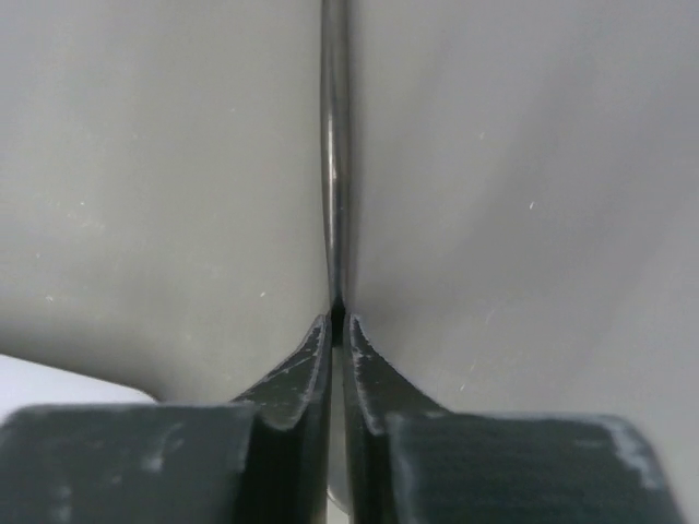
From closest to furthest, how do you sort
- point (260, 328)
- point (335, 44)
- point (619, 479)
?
1. point (619, 479)
2. point (335, 44)
3. point (260, 328)

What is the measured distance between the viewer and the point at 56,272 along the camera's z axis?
5.72 inches

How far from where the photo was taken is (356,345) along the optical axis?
0.111 metres

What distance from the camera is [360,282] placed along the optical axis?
14.5 cm

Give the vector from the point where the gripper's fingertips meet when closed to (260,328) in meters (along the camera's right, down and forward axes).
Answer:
(-0.027, 0.002, 0.001)

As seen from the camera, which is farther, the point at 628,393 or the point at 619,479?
the point at 628,393

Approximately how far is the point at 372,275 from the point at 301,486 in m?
0.093

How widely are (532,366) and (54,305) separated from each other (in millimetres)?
171

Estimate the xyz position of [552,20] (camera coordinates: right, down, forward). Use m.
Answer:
(0.060, -0.073, 0.125)

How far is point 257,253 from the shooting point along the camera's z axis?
0.143 meters

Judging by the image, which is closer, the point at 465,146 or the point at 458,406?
the point at 465,146

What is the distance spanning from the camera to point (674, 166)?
136mm

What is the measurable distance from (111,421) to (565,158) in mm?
142

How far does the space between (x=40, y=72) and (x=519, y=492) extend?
16.4cm

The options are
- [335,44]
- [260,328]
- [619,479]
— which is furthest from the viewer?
[260,328]

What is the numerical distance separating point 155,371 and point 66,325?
0.115 feet

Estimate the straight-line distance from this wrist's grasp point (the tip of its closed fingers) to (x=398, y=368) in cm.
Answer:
2.7

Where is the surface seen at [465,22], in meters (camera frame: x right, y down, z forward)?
(0.034, -0.072, 0.126)

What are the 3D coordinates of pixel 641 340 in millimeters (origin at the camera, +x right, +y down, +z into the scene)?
(104, 26, 150)

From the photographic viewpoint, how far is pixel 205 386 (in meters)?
0.156

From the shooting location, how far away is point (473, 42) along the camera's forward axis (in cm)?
12.7

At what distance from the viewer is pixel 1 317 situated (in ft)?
0.490

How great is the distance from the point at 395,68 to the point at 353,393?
0.318ft

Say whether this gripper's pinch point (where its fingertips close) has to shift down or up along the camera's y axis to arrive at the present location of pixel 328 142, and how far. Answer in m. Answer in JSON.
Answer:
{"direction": "up", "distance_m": 0.059}

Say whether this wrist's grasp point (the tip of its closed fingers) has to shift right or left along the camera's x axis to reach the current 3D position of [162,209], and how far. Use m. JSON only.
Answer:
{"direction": "left", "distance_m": 0.058}

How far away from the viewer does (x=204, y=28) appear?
4.97 inches

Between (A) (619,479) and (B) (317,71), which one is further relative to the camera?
(B) (317,71)
